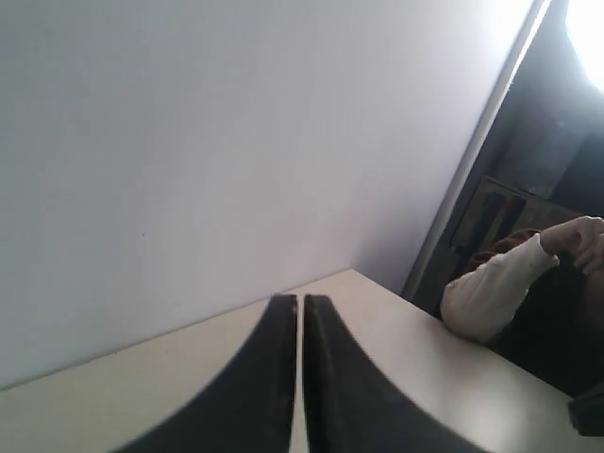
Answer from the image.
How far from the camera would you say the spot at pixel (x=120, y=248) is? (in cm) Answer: 52.1 centimeters.
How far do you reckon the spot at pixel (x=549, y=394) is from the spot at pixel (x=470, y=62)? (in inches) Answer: 29.7 inches.
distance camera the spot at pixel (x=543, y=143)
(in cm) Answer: 244.0 centimeters.
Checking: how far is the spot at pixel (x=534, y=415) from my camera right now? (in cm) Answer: 76.0 centimeters.
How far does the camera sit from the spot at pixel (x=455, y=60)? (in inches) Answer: 42.0 inches.
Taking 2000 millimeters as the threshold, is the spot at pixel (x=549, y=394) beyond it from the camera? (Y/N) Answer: N.
